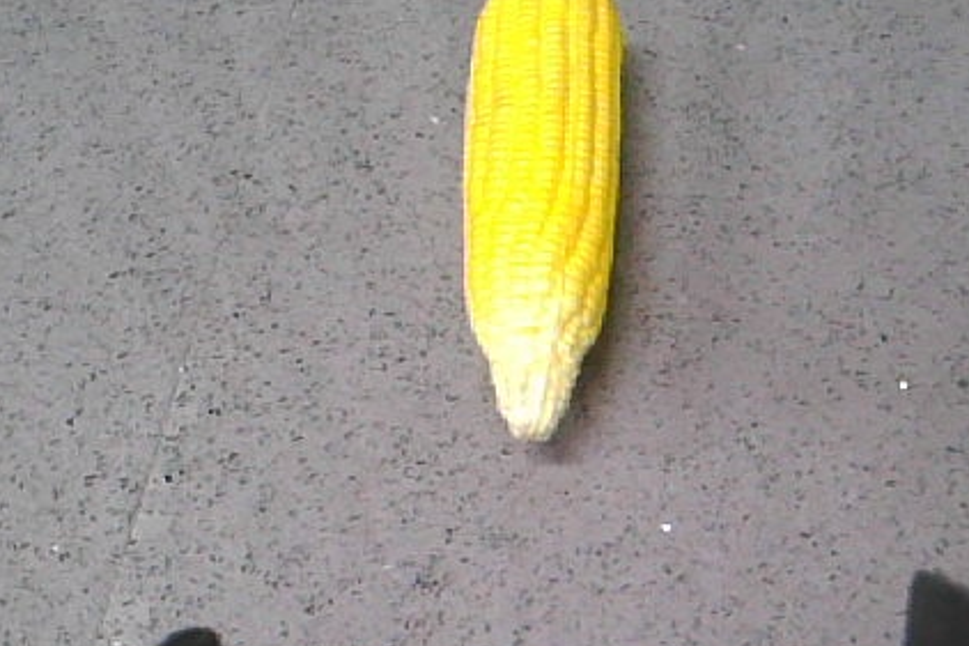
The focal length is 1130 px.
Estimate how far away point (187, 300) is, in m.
0.364
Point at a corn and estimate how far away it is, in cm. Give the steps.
Position in the image: (543, 143)
Endpoints: (465, 201), (614, 206)
Span in pixels = sqrt((614 - 465)^2 + (206 - 201)^2) = 149 px
Actual span: about 4.5 cm
Distance from the camera = focal length * actual span / span in pixels = 1130 * 4.5 / 149 = 34.1 cm
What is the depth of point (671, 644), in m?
0.294
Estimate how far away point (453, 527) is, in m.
0.315
